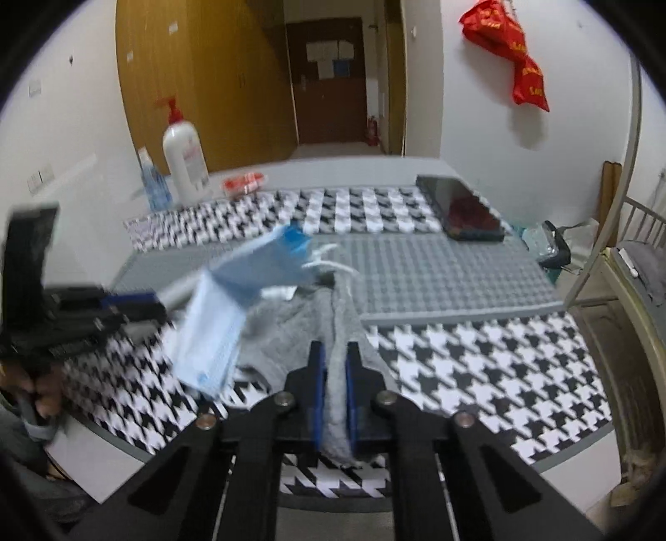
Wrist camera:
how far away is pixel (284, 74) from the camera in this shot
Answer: 248.5 centimetres
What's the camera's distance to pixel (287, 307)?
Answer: 16.6 centimetres
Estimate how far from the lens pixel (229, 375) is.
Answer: 15.7 centimetres
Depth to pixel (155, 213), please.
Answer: 39.3 centimetres
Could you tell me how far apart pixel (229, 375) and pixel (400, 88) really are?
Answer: 279.4 centimetres
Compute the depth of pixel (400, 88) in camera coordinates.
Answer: 194.6 centimetres
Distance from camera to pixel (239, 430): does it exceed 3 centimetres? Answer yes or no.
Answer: Yes
